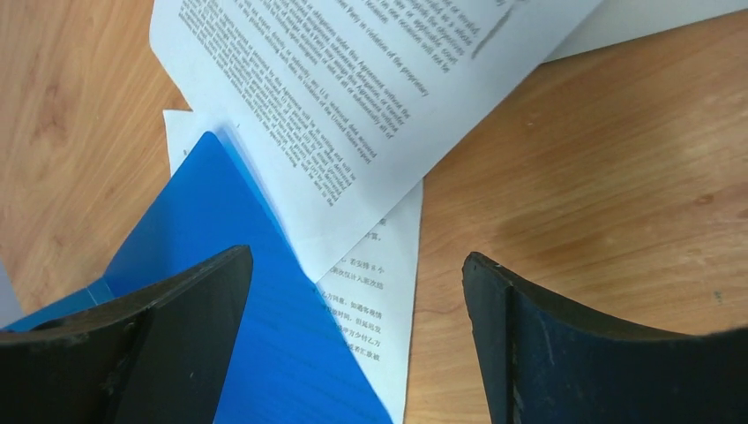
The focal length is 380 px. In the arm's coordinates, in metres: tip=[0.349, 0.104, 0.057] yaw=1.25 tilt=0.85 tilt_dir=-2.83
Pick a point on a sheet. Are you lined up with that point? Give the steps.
Sheet: pixel (367, 287)
Going straight down, the gripper lands at: (405, 231)
Offset right in the picture: about -0.022 m
Offset up in the picture: about -0.035 m
Picture right, in the arm's axes = (cos(yaw), sin(yaw)) = (cos(1.25), sin(1.25)) = (0.315, 0.949)
Picture up, in the arm's axes = (-sin(yaw), cos(yaw)) = (-0.949, 0.315)
Move = offset right * picture right + offset up * picture up = -0.022 * (0.315, 0.949) + (-0.035) * (-0.949, 0.315) = (0.026, -0.032) m
Target = tip + move = (0.349, 0.104) + (0.026, -0.032) = (0.375, 0.072) m
Length of the move = sqrt(0.026^2 + (-0.032)^2) = 0.041 m
Lined up (within 0.02 m)? 0.041 >= 0.02, so no
